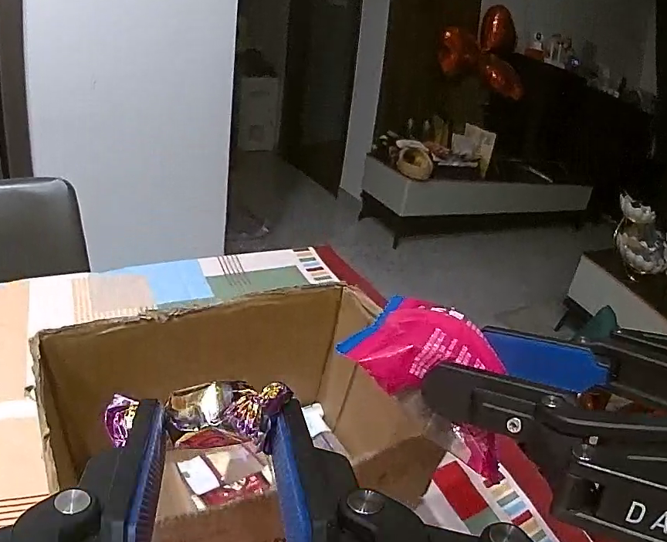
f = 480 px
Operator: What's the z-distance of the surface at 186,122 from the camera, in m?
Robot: 1.288 m from the camera.
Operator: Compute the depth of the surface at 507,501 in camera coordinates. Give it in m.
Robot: I'd estimate 0.385 m.
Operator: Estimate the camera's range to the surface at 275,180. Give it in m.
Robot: Roughly 3.122 m from the viewpoint.
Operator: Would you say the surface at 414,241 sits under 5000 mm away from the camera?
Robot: Yes
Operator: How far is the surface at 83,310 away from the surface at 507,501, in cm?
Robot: Around 50.9 cm.
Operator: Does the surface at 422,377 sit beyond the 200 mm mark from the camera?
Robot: No
